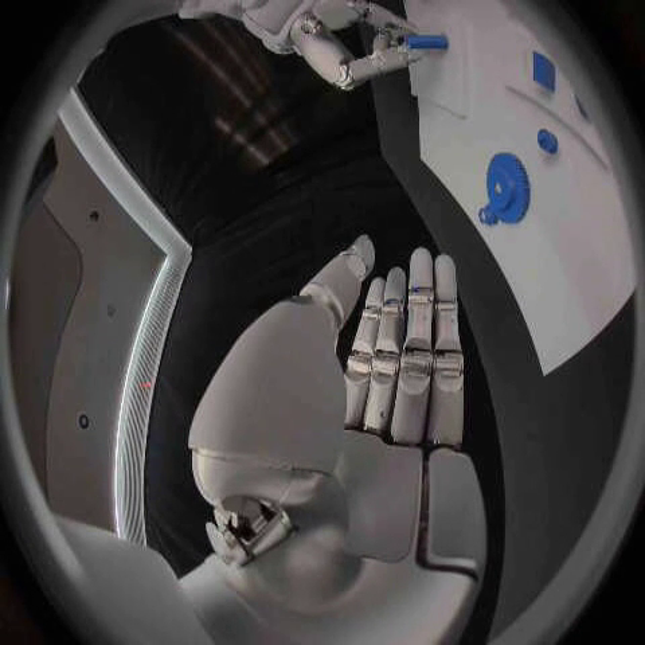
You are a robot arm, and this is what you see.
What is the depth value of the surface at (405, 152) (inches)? It's 14.4in away.
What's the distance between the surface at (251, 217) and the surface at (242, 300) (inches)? Straight line: 26.3in.
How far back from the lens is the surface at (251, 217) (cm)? Estimated at 139.6cm.
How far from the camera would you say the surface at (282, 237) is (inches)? Somewhere near 46.9in.
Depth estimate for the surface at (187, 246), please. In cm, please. Maybe 147.3cm.
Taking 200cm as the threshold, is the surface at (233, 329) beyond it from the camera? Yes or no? No
